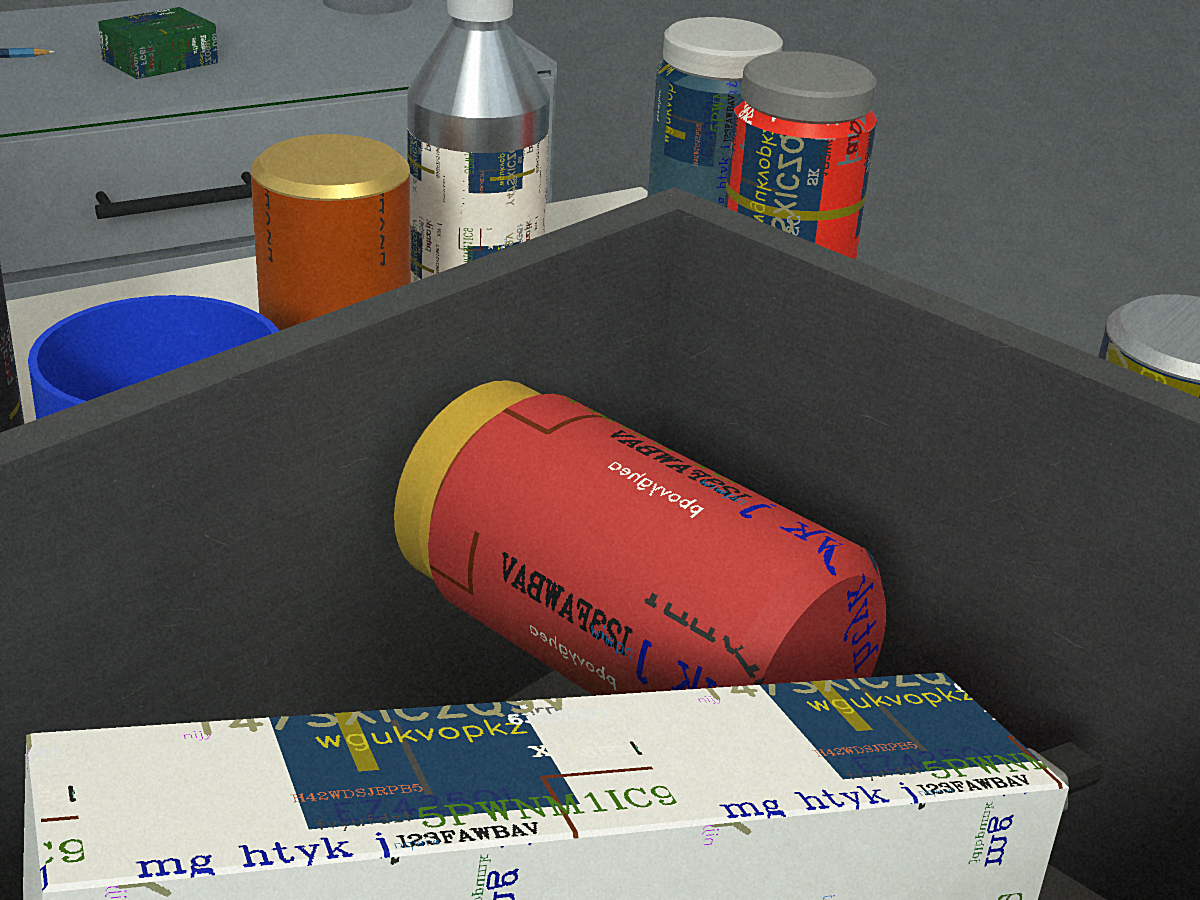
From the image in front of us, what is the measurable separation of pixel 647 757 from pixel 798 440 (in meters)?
0.24

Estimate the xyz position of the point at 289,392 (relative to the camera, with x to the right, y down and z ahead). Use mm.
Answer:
(-84, -16, 440)

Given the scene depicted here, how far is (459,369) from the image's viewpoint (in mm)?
487

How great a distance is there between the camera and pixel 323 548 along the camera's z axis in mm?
475

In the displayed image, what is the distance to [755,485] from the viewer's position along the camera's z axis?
554 millimetres

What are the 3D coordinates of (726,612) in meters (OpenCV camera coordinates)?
(0.031, 0.039, 0.395)

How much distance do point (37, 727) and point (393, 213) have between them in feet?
1.02

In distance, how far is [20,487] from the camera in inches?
15.28

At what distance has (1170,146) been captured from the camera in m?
3.00

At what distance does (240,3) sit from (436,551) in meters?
1.18

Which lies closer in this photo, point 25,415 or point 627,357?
point 627,357

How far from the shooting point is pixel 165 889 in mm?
254

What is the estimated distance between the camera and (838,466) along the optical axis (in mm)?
525

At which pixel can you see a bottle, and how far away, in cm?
(475, 142), 75.1 cm

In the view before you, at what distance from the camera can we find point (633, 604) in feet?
1.34

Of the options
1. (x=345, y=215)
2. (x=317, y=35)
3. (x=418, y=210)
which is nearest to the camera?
(x=345, y=215)

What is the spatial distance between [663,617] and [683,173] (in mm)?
464

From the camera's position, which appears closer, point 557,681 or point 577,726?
point 577,726
